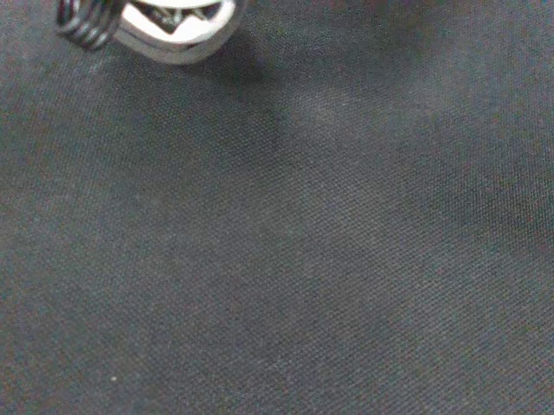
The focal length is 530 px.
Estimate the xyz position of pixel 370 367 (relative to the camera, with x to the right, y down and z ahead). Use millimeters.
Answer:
(18, 31, 102)

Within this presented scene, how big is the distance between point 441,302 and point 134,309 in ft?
0.20

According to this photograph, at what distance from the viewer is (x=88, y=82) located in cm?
11.6

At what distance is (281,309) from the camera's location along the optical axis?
10.4 cm

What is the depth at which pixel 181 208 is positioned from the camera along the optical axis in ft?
0.36

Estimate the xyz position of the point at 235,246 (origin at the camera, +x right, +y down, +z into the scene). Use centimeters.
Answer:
(-0.9, 0.8, 10.7)

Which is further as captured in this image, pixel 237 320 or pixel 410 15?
pixel 410 15

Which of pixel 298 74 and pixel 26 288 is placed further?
pixel 298 74

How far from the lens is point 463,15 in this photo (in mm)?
140

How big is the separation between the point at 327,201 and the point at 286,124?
0.80 inches

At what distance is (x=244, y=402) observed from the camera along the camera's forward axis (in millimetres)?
96

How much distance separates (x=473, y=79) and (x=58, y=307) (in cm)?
10.8

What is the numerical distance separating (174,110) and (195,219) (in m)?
0.03

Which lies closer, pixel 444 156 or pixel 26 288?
pixel 26 288

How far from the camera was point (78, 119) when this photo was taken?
0.11 metres

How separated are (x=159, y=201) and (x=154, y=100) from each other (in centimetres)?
2.4

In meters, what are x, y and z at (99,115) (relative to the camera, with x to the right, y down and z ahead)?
(-0.038, -0.020, 0.114)

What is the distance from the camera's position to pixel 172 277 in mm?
103

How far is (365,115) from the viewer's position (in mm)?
124

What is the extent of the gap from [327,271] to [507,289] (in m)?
0.04

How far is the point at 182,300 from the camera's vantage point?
3.99 inches
